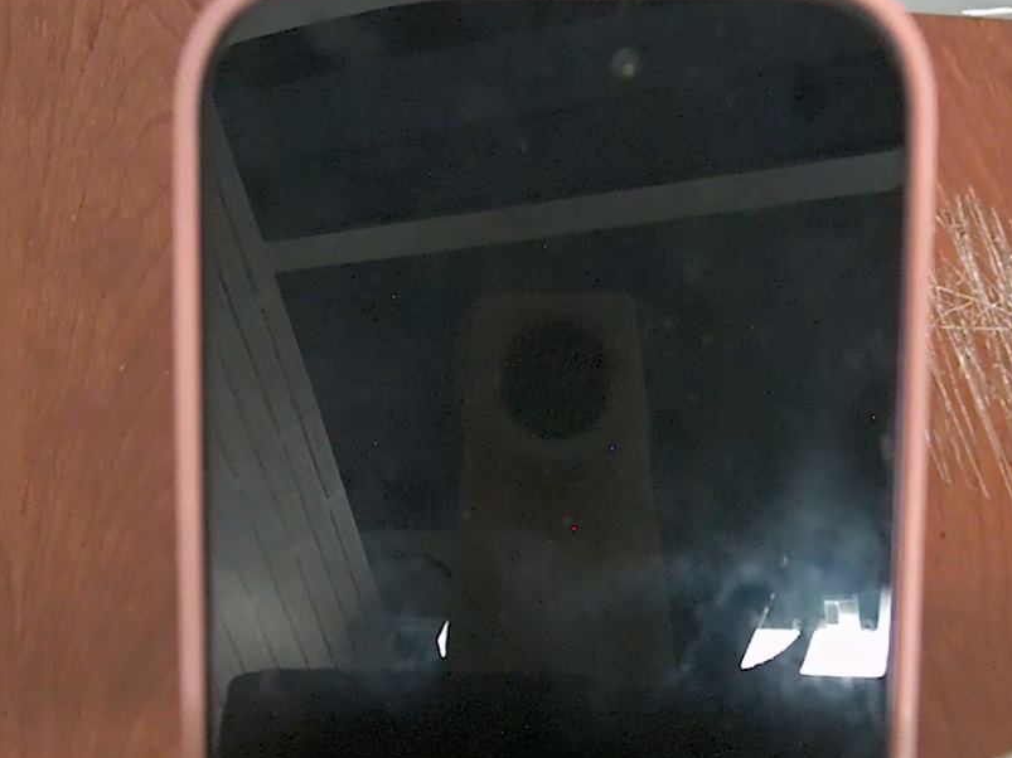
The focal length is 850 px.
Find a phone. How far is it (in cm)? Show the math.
Pixel: (591, 753)
Edge pixels: (179, 554), (918, 554)
Size in the image = 918 − 179 = 739 px
Real size ≈ 7.7 cm
Distance = focal length × real size / size in the image = 850 × 7.7 / 739 = 8.9 cm
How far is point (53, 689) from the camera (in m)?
0.225
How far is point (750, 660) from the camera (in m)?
0.094
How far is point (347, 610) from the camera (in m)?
0.090
